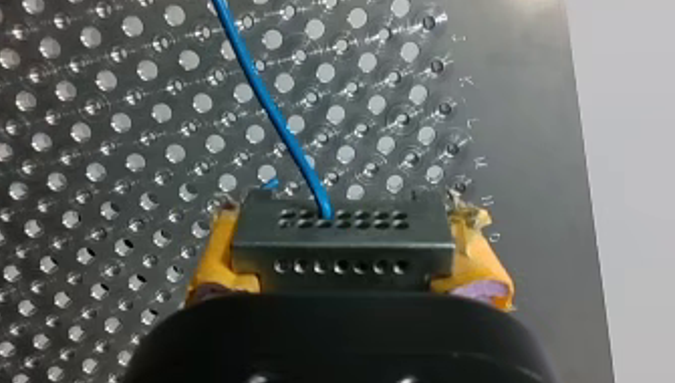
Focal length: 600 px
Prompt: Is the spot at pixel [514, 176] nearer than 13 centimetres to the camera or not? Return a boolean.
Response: false

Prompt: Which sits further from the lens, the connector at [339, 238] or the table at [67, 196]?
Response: the table

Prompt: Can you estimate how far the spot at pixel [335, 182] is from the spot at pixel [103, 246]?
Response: 12.2 centimetres

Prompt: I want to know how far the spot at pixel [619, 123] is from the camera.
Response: 30.0 centimetres

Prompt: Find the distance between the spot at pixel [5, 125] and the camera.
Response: 29.1 centimetres

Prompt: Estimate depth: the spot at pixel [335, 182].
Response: 29.8 centimetres

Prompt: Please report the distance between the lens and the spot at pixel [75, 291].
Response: 31.5 centimetres

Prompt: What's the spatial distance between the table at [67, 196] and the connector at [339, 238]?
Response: 22.5 centimetres

